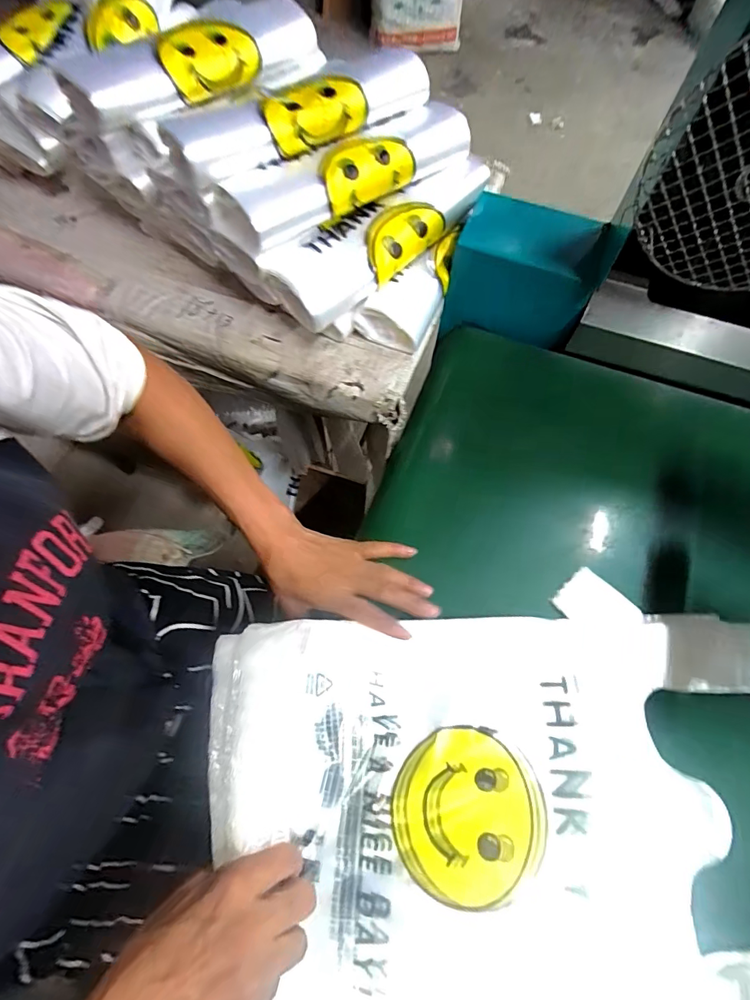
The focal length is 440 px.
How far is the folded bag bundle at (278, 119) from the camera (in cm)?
48.9
